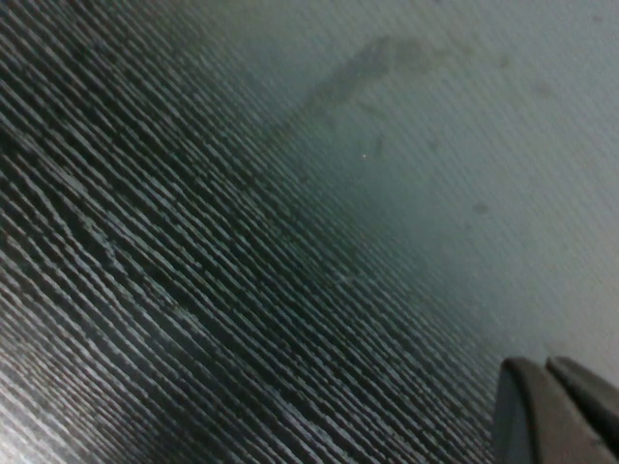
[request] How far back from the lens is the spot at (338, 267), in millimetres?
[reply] 271 millimetres
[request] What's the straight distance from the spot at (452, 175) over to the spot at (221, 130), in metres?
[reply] 0.115 metres
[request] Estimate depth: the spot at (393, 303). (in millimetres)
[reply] 280 millimetres
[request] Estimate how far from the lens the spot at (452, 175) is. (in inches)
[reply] 11.4 inches
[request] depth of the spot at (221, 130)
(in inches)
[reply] 10.0 inches
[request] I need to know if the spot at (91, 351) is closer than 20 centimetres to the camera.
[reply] no
